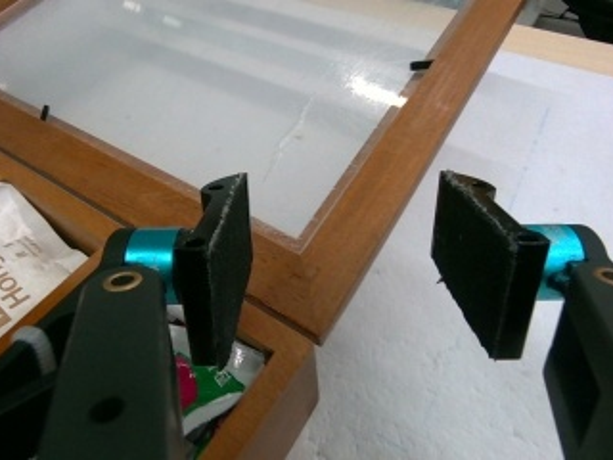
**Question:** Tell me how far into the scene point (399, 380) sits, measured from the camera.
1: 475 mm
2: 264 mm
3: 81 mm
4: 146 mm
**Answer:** 4

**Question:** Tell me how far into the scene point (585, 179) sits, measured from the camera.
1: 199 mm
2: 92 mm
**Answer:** 1

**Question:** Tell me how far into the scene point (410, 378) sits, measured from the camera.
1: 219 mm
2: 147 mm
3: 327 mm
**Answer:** 2

